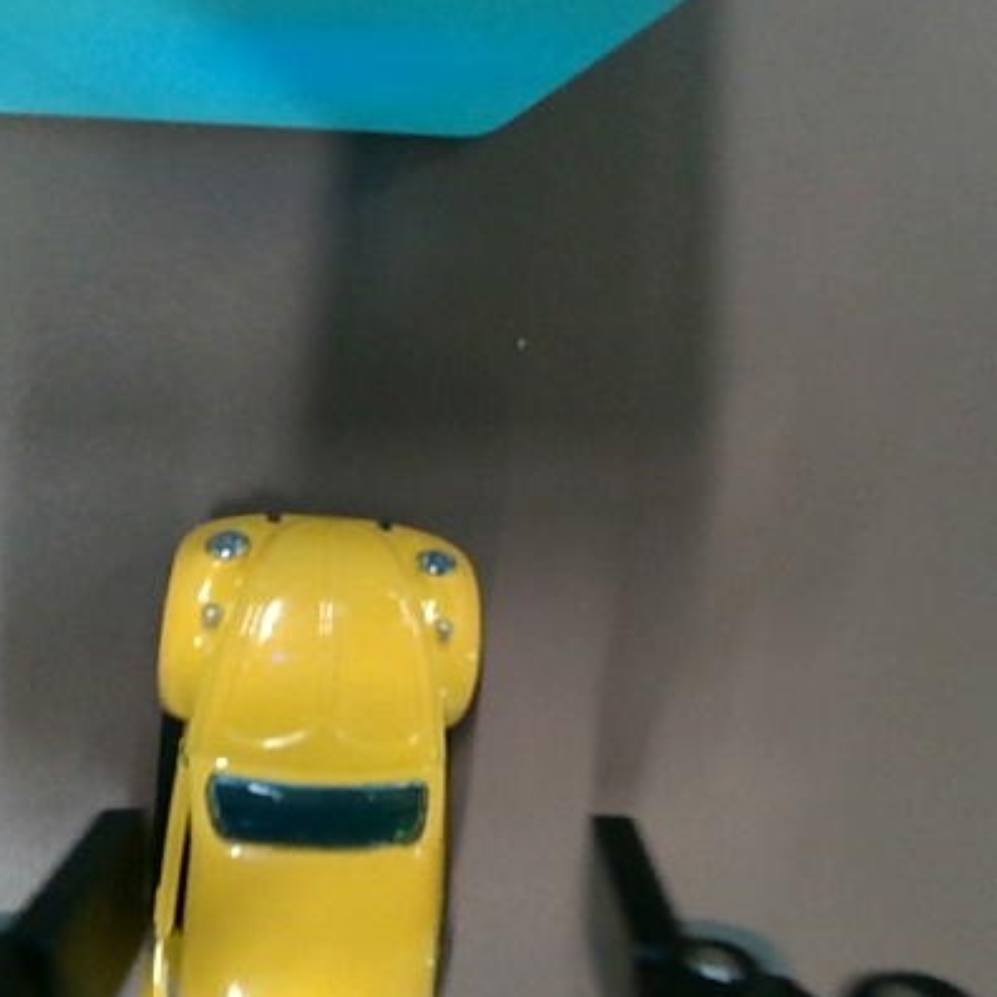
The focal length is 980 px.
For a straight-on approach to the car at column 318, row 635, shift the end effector 0.6 centimetres left and 4.4 centimetres up.
